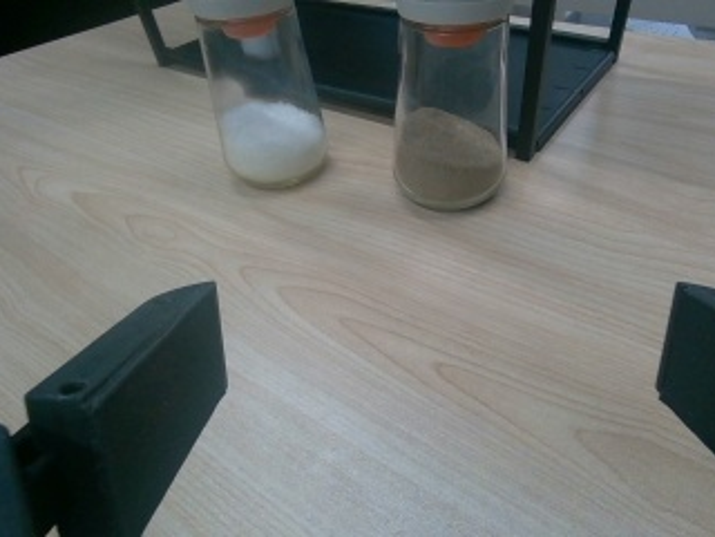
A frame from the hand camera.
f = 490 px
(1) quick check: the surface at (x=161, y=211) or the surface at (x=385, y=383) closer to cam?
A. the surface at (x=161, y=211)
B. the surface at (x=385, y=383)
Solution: B
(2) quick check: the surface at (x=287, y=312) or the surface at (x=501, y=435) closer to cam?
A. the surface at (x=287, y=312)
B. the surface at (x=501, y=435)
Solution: B
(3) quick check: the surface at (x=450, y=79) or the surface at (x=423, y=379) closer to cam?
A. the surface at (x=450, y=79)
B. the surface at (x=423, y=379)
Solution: B
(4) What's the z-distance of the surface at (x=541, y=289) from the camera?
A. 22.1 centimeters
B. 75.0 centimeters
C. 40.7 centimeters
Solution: A
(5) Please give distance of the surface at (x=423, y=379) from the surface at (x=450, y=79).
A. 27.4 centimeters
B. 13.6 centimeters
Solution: B
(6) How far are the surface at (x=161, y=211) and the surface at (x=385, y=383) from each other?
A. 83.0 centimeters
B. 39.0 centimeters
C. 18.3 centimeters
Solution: C
